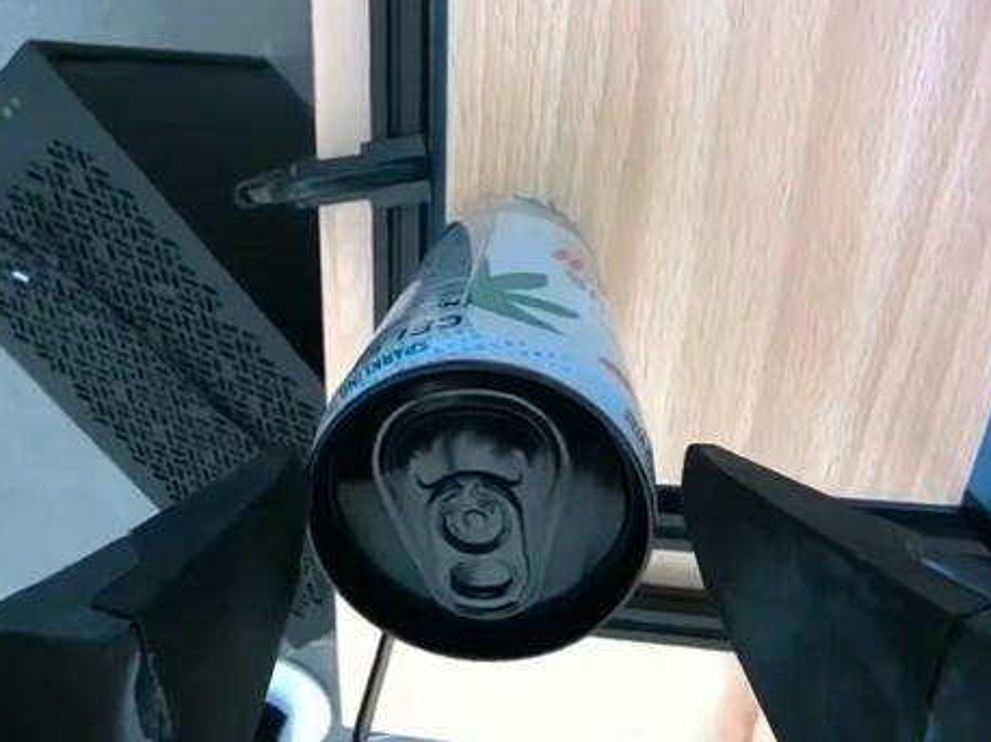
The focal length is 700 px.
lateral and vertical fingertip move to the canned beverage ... left 0.3 centimetres and up 0.8 centimetres
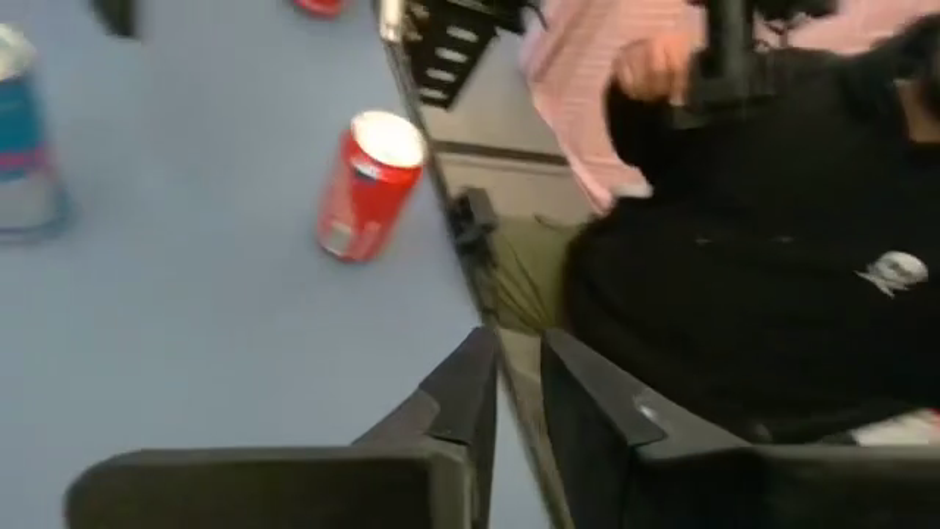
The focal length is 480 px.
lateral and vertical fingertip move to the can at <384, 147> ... left 7.8 centimetres and up 2.0 centimetres
